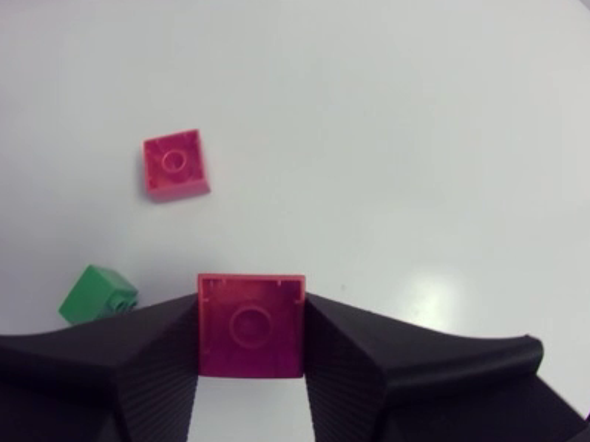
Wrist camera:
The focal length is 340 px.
Of the dark pink brick near column 250, row 325 and the surface at column 441, row 164, the more remote from the camera is the surface at column 441, row 164.
A string stretched from the surface at column 119, row 0 to the dark pink brick near column 250, row 325 would measure 30 cm.
The surface at column 249, row 228 is at a depth of 18 cm.
The surface at column 219, row 45 lies at a distance from the surface at column 441, row 164 of about 17 cm.
For the surface at column 119, row 0 versus the surface at column 295, row 370, the deeper object is the surface at column 119, row 0.
The distance between the lens and the surface at column 25, row 151 is 18 cm.
